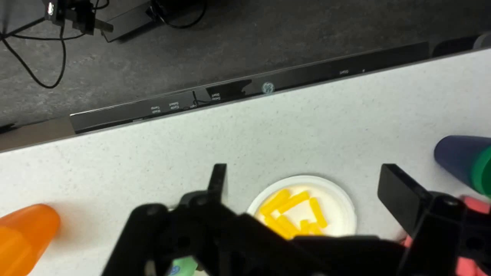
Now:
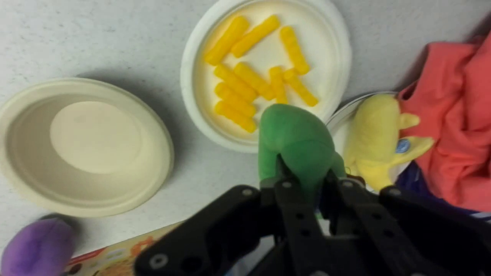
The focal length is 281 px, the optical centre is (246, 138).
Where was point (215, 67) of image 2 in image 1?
[265, 217]
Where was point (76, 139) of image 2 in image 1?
hidden
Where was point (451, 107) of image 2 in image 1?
hidden
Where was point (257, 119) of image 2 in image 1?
hidden
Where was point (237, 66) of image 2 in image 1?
[279, 217]
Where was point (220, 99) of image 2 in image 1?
hidden
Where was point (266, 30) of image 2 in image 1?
[300, 199]
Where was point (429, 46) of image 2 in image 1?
hidden
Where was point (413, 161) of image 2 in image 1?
out of view
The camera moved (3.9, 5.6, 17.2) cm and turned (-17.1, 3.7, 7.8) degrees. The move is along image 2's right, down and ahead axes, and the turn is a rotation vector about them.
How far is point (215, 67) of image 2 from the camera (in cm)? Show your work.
Same point in image 1: (265, 217)
Lens distortion: small
Corrected for the turn = (265, 217) rotated by (17.1, -3.7, -7.8) degrees = (251, 129)
Disparity in y = 129 − 67 = 62 px
Pixels from centre = 129 − 138 = -9 px
Depth = (focal length × move down − pixels from centre × move ahead) ÷ disparity = (281 × 5.6 − (-9) × 17.2) ÷ 62 = (1573.6 − (-154.8)) ÷ 62 = 1728.4 ÷ 62 = 27.9 cm
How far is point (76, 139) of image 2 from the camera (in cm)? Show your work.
Same point in image 1: hidden, so can't triangulate
Depth ≈ 29.6 cm
